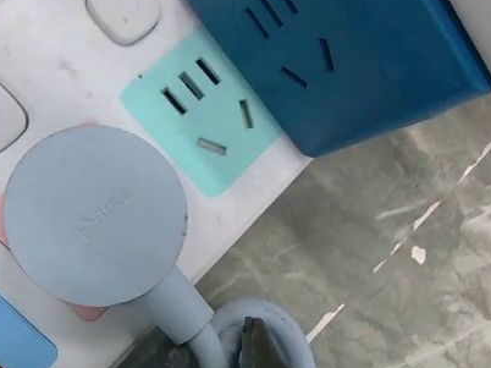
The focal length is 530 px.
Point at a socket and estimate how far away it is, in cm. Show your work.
Location: (191, 99)
Opposite edges: (158, 61), (249, 165)
Size in the image = √((249 − 158)² + (165 − 61)²) = 138 px
True size ≈ 3.4 cm
Distance from the camera = focal length × true size / size in the image = 530 × 3.4 / 138 = 13.1 cm
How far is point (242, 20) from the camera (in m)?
0.123
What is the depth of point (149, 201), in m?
0.103
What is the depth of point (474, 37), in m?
0.092
